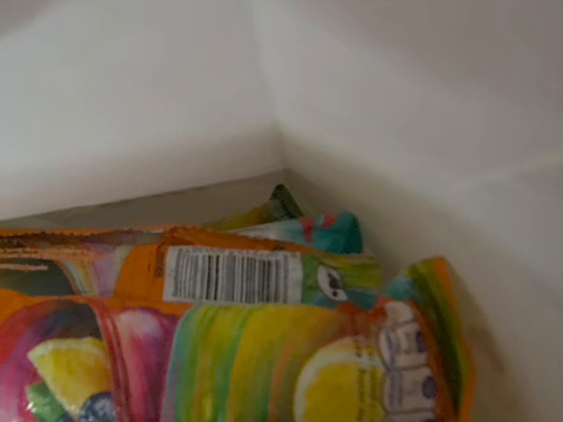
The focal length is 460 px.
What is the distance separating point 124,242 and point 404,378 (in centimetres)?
7.4

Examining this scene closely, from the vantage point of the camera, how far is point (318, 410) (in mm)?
87

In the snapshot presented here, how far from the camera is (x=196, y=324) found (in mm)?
95

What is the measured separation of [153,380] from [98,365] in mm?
12

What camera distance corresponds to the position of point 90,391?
84mm

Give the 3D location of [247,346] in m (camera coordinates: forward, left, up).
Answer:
(0.093, 0.007, -0.026)

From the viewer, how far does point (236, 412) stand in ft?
0.28

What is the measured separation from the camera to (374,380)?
0.09 meters

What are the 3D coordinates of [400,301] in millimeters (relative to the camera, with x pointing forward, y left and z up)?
(101, -24, -18)

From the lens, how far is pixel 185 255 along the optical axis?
0.370 ft

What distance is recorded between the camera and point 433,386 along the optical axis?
3.64 inches

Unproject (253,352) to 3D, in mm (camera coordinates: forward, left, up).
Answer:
(92, 6, -27)

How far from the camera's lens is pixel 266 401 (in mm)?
88

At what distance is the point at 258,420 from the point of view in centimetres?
8.7
